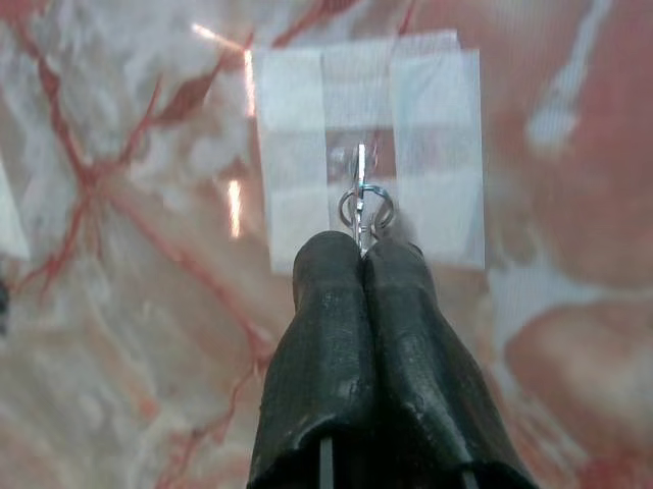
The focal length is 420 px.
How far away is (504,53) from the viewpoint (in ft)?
0.478

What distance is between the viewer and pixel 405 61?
159 mm

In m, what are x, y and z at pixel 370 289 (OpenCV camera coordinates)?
(0.008, 0.009, 0.077)

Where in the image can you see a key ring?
[366, 209]

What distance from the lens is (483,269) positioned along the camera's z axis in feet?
0.551

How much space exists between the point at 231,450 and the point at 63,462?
0.612 feet

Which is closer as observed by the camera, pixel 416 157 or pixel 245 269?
pixel 416 157

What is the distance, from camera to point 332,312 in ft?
0.217

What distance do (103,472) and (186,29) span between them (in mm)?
327

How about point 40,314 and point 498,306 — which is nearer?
point 498,306

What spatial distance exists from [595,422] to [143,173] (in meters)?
0.246

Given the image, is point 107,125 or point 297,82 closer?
point 297,82

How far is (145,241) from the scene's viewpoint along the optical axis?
0.238 meters

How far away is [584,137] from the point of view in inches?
5.64

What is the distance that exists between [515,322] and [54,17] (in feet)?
0.914

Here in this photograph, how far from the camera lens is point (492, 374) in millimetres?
179

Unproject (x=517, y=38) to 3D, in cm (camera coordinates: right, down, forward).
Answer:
(6.6, -7.2, 14.3)

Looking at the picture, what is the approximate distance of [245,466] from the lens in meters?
0.254

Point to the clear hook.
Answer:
(362, 168)
